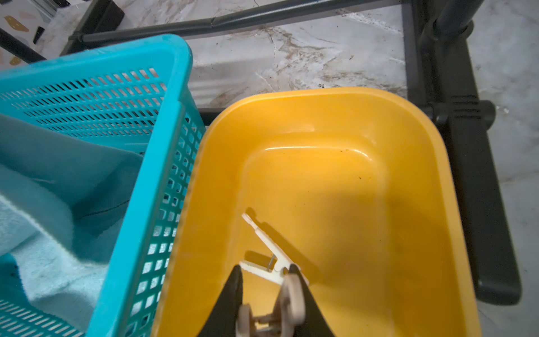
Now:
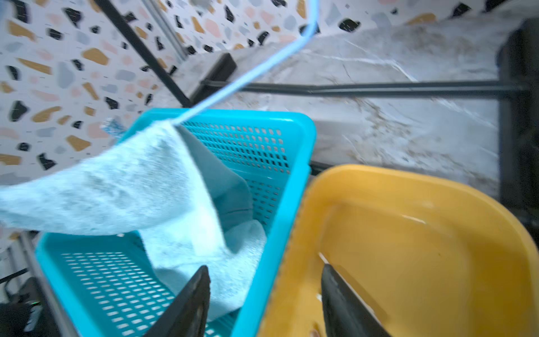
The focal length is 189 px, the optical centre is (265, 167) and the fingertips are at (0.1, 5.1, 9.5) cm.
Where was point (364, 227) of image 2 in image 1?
[287, 171]
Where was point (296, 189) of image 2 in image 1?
[162, 138]
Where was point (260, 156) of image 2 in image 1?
[145, 116]
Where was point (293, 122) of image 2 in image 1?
[164, 50]
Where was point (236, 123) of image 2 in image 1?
[95, 72]
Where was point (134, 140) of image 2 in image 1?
out of view
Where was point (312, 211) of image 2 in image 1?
[215, 167]
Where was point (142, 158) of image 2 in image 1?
out of view
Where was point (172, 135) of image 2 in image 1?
out of view
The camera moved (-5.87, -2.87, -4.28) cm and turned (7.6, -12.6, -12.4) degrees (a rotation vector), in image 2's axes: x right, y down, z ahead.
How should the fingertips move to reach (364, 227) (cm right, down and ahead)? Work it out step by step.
Same point in image 1: (287, 171)
Lens distortion: small
With the camera's turn undone = (287, 171) rotated by (-7.6, 12.6, 12.4) degrees = (327, 207)
Shift in x = 327 - 364 = -37 px
Pixels from centre = 327 - 265 = 62 px
Depth = (focal length × move right - pixels from centre × move ahead) / shift = (189 × (-5.87) - 62 × (-4.28)) / (-37) = (-1109.43 - (-265.36)) / (-37) = -844.07 / (-37) = 22.8 cm
Right of the camera ≈ 12.0 cm
Down from the camera ≈ 6.8 cm
From the fingertips = (right, down, depth) - fingertips = (12.0, 6.8, 22.8) - (0.1, 5.1, 9.5) = (11.9, 1.7, 13.3) cm
Would closing now pinch that exact spot? no
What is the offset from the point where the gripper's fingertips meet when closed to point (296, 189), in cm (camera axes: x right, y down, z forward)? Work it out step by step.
Same point in image 1: (162, 138)
Lens distortion: small
With the camera's turn undone = (162, 138) rotated by (-7.6, 12.6, 12.4) degrees = (217, 150)
Shift in x = 217 - 296 = -79 px
Pixels from centre = 217 - 265 = -48 px
Depth = (focal length × move right - pixels from centre × move ahead) / shift = (189 × (-5.87) - (-48) × (-4.28)) / (-79) = (-1109.43 - 205.44) / (-79) = -1314.87 / (-79) = 16.6 cm
Right of the camera ≈ 2.8 cm
Down from the camera ≈ 1.8 cm
From the fingertips = (right, down, depth) - fingertips = (2.8, 1.8, 16.6) - (0.1, 5.1, 9.5) = (2.7, -3.3, 7.1) cm
Would closing now pinch that exact spot? no
